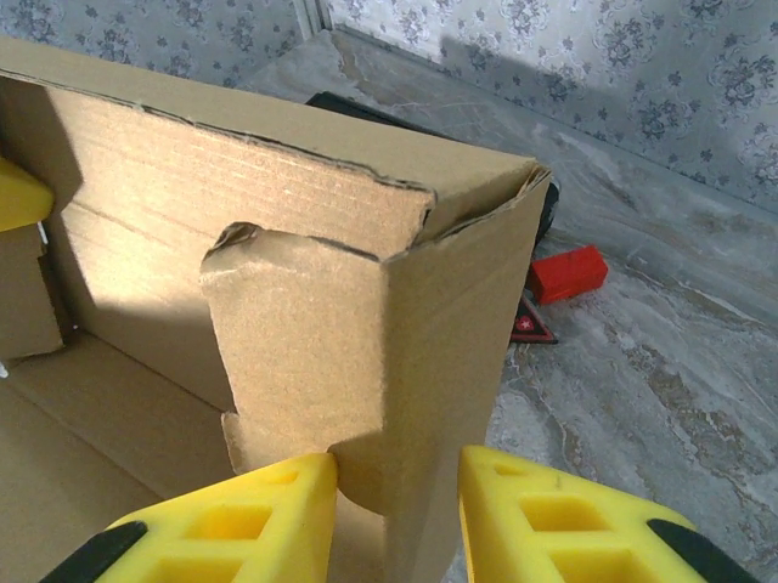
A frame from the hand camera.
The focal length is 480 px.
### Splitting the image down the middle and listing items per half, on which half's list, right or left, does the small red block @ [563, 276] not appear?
left

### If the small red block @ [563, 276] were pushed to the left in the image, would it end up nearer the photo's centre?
yes

